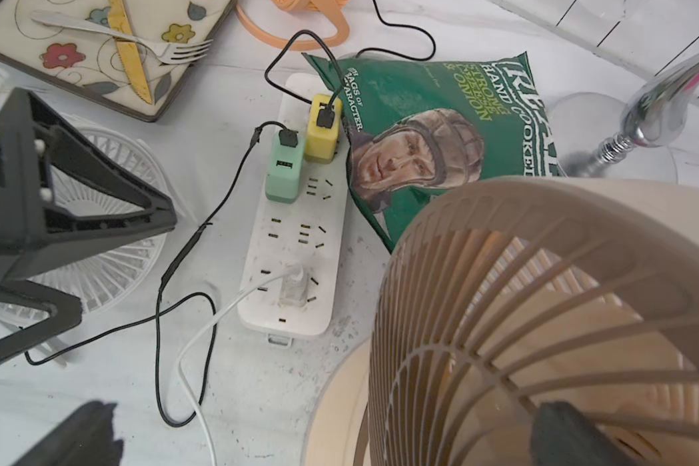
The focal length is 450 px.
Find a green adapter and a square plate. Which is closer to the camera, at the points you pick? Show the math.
Green adapter: pixel (284, 174), depth ~ 35.0 cm
Square plate: pixel (10, 21), depth ~ 44.8 cm
Comparison: 35.0 < 44.8
Answer: green adapter
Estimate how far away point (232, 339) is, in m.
0.359
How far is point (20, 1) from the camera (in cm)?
46.2
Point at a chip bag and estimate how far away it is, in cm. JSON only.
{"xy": [427, 131], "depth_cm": 36.7}
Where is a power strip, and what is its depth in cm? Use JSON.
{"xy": [294, 241], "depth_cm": 37.1}
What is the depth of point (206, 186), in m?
0.412
